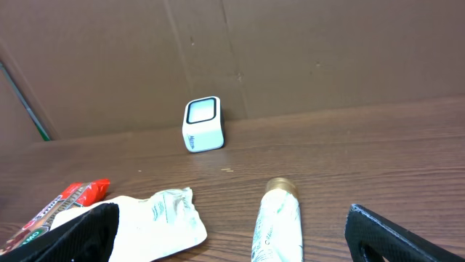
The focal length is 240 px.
Q1. need the TCP aimed at the white bottle at (277, 244), camera frame up or down? Answer in a sentence.
A1. Nudge it down.

Q2. how far forward must the claw go to be level with the white bottle at (277, 244)
Measure in meters. No need to be exact. Tell me briefly.
A2. Approx. 0.10 m.

Q3. Is the white bottle at (277, 244) on the gripper's right or left side? Tell me briefly.
A3. My answer: right.

